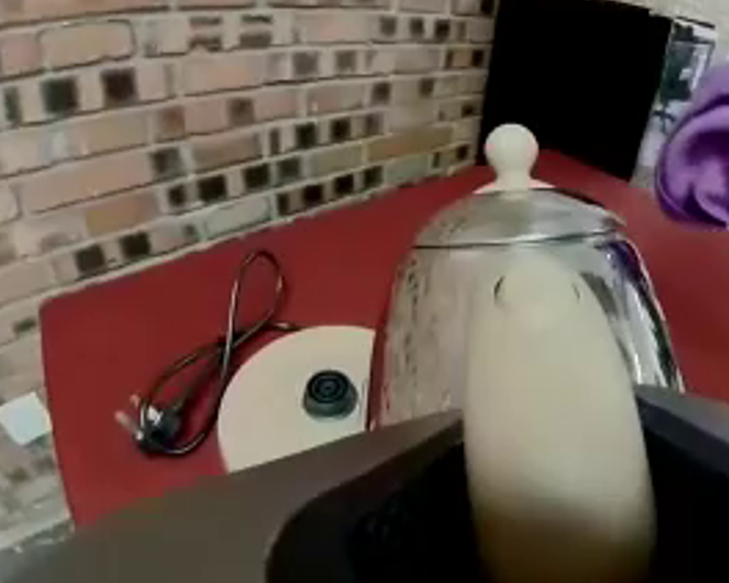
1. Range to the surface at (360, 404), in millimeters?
about 313 millimeters
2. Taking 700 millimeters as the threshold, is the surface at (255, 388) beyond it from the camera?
no
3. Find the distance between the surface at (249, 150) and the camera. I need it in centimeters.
about 68.7 centimeters
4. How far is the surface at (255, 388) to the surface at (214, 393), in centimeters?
about 3.7 centimeters
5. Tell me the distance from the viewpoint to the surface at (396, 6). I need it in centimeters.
about 64.3 centimeters
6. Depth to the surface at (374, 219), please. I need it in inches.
about 20.8 inches
